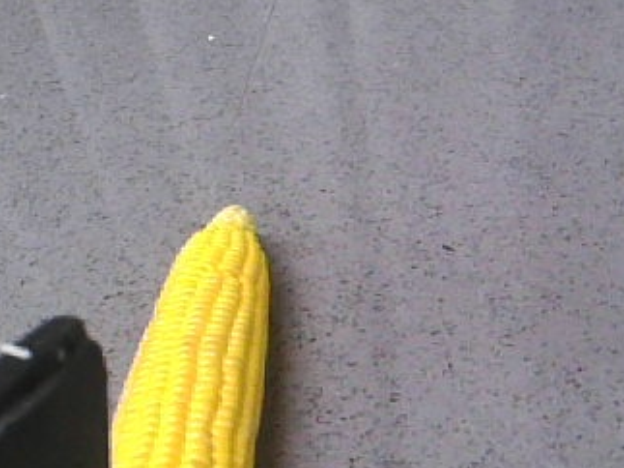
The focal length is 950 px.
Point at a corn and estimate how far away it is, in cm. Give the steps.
Location: (188, 418)
Edges: (120, 396), (260, 426)
Size in pixels = sqrt((260 - 120)^2 + (426 - 396)^2) = 143 px
Real size ≈ 4.9 cm
Depth = focal length * real size / size in pixels = 950 * 4.9 / 143 = 32.6 cm
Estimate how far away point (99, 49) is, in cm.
64.2
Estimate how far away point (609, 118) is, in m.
0.516
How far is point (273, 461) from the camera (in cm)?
35.1
